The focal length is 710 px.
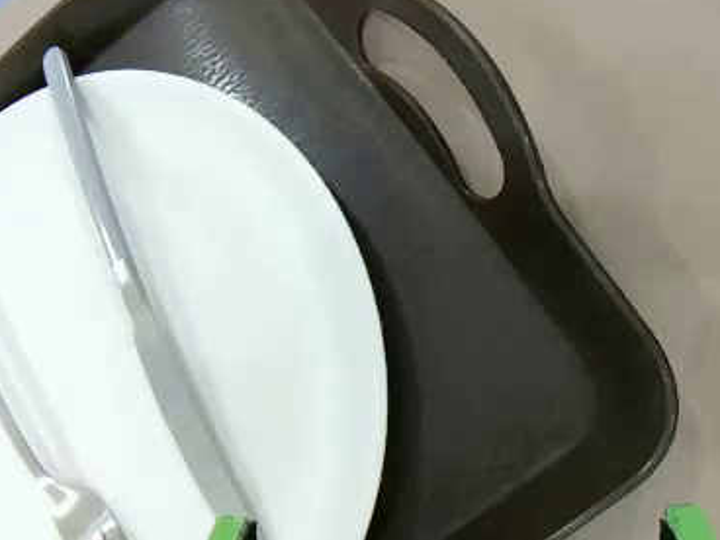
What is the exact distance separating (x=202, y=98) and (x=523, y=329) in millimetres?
142

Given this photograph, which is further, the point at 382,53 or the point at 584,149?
the point at 382,53

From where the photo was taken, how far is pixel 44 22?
0.893 feet

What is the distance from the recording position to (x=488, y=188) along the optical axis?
0.809 ft

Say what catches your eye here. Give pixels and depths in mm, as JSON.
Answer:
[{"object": "knife", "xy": [147, 321], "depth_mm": 248}, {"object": "dark tray", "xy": [509, 382], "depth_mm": 227}, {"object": "fork", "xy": [8, 417], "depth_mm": 257}]

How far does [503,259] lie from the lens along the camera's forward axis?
0.773 ft

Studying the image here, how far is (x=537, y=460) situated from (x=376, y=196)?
0.350ft

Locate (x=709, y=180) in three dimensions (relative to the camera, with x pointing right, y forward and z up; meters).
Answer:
(0.123, 0.230, 0.034)

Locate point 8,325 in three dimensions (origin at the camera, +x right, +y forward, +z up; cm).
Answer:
(-14.4, 26.7, -2.0)

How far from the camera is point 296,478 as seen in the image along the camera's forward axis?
22.6cm

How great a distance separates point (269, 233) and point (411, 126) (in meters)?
0.065

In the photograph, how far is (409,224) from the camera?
0.808ft

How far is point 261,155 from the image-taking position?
0.803 ft

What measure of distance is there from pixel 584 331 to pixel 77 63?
240mm

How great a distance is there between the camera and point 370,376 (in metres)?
0.221

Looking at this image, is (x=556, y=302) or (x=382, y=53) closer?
(x=556, y=302)

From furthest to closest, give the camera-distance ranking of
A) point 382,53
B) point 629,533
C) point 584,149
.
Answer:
point 382,53 → point 584,149 → point 629,533

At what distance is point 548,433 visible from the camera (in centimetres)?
22.1
